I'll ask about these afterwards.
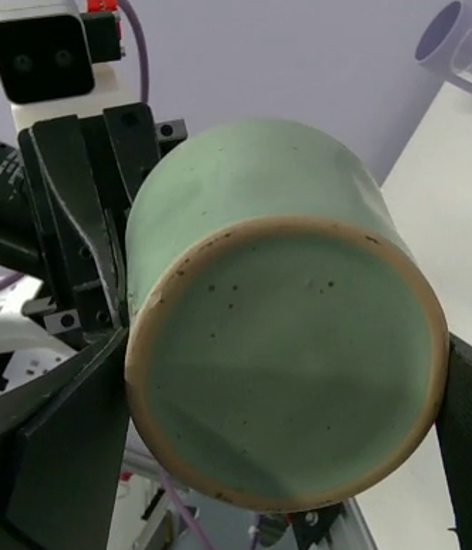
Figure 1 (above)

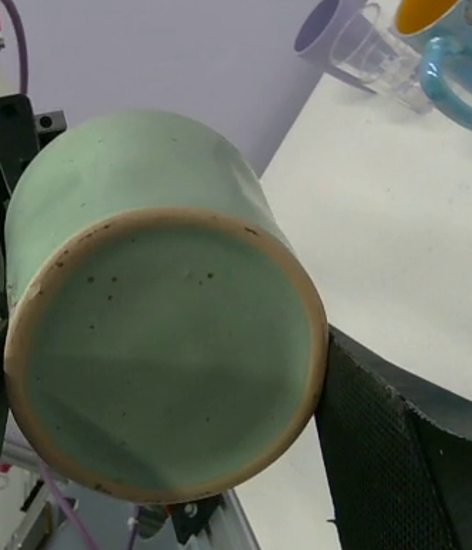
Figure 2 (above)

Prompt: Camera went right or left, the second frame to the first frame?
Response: Left

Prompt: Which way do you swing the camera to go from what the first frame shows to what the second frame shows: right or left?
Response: Right

